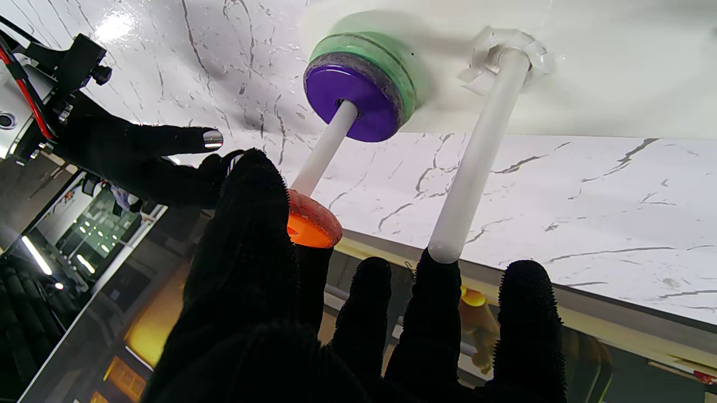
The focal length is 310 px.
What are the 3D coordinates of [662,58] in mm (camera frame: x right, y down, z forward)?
(101, -49, 96)

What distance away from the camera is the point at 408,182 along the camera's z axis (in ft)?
1.011

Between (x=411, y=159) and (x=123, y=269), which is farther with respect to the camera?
(x=123, y=269)

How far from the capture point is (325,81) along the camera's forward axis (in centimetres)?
14.7

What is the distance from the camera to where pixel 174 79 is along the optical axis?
1.173 feet

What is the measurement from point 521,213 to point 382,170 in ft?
0.433

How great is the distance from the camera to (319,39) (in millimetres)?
157

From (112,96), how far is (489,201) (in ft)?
2.042

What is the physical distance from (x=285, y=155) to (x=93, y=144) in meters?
0.199

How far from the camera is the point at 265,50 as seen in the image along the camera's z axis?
0.787ft

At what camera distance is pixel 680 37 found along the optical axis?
0.292 feet

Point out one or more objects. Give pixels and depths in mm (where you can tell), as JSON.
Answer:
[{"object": "green ring", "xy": [386, 59]}, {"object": "purple ring", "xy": [350, 104]}, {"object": "orange ring", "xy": [311, 224]}, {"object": "bare rod", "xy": [479, 156], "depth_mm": 101}]

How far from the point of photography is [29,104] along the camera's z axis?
0.215 m

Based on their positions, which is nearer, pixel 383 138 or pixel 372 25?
pixel 372 25

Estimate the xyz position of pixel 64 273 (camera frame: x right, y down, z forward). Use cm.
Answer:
(-388.6, 86.8, 415.2)

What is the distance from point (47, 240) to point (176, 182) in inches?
216.29

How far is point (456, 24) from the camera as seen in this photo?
0.119m

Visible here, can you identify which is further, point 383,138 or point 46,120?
point 46,120
